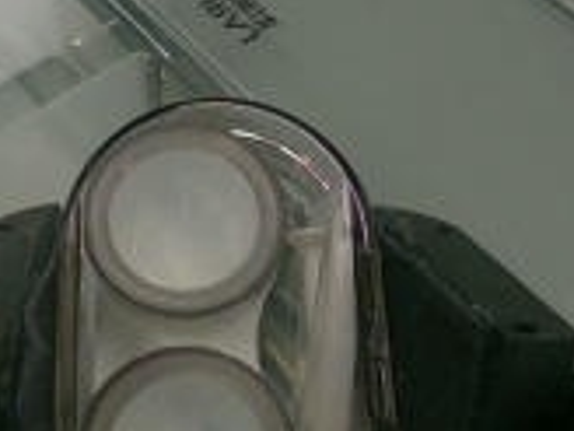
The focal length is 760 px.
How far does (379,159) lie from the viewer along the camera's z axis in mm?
204

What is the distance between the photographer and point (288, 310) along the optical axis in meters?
0.083

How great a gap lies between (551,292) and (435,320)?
0.124m

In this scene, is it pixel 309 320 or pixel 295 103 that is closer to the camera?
pixel 309 320

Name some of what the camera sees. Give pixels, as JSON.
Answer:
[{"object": "small clear oval case", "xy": [215, 380]}]

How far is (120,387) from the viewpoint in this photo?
77 mm

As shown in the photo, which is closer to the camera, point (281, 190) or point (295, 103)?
point (281, 190)

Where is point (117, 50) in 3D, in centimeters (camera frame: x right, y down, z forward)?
(-4.2, -4.0, 18.2)

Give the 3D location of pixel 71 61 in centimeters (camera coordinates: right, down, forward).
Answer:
(-6.2, -4.5, 21.3)

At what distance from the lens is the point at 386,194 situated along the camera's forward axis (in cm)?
19.9

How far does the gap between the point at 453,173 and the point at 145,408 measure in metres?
0.145

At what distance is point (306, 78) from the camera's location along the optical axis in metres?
0.210

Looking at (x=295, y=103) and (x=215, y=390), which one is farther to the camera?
(x=295, y=103)

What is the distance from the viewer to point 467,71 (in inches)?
8.83

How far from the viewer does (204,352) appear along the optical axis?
0.256 ft

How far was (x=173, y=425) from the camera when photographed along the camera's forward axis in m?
0.076

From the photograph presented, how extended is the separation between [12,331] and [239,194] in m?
0.030
